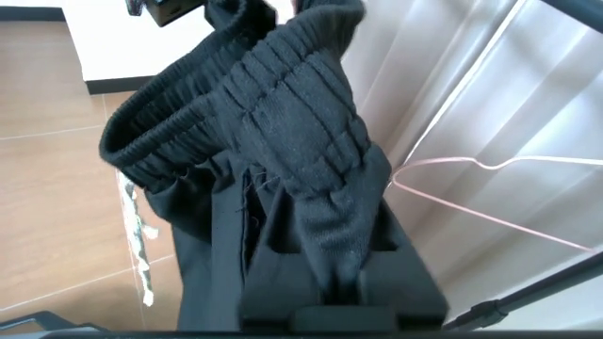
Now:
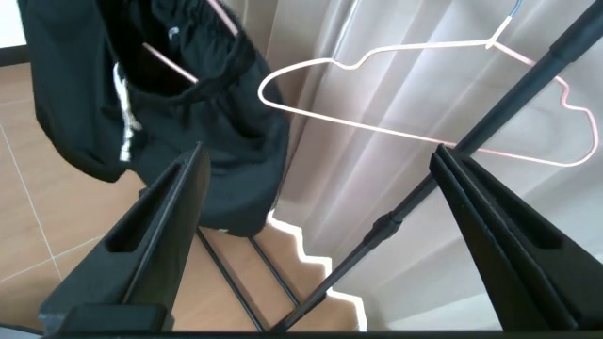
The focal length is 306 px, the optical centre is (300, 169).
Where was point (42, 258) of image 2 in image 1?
[125, 266]
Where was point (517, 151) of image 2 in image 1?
out of view
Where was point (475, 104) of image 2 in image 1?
[594, 197]
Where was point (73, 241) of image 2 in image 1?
[151, 255]
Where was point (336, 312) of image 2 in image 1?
out of view
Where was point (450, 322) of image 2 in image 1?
out of view
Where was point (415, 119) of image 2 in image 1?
[516, 198]
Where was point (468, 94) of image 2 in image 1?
[586, 185]
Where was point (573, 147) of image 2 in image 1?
out of view
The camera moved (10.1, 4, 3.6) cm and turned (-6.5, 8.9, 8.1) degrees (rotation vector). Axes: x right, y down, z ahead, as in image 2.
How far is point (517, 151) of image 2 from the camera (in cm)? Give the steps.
In image 1: out of view, so can't triangulate
Depth by eye ≈ 54.1 cm
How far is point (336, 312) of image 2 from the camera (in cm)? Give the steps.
In image 1: out of view, so can't triangulate
Depth by eye ≈ 122.2 cm
